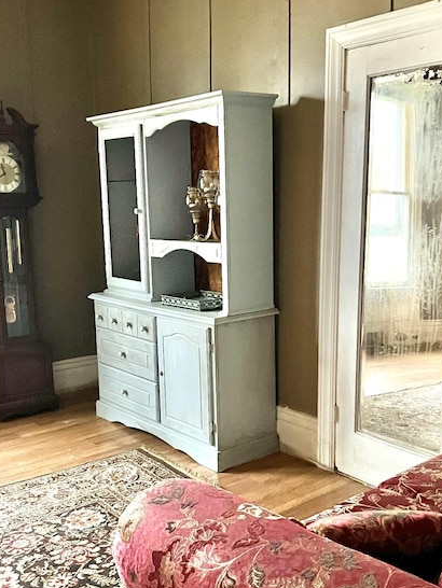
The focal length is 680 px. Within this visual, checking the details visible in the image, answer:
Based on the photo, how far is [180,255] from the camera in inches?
152

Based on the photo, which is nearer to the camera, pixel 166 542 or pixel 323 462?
pixel 166 542

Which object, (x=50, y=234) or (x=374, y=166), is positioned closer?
(x=374, y=166)

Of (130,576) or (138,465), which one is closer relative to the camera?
(130,576)

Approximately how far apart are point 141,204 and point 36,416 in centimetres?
154

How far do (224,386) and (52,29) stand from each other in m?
2.65

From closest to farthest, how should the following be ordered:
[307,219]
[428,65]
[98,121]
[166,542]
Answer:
[166,542], [428,65], [307,219], [98,121]

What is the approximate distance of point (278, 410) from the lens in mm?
3560

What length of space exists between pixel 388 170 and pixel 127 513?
201 centimetres

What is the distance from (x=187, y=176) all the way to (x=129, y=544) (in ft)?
9.12

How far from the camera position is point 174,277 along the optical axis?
3.83 meters

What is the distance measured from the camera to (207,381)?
3.31m

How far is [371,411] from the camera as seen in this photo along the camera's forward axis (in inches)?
122

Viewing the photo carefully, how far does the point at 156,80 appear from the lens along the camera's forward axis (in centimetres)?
411

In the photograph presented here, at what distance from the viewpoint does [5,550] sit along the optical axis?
258 centimetres

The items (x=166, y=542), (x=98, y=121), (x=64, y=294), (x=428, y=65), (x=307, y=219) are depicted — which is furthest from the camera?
(x=64, y=294)

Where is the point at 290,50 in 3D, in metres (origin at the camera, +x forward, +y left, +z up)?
(3.27, -0.33, 1.15)

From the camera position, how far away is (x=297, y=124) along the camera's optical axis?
3.29 m

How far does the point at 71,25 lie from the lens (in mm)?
4507

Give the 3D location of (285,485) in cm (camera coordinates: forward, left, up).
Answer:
(317, -30, -90)

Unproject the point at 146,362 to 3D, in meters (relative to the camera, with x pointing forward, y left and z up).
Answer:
(3.73, 0.41, -0.38)

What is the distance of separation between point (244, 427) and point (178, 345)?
0.53 meters

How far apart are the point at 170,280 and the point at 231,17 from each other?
141 centimetres
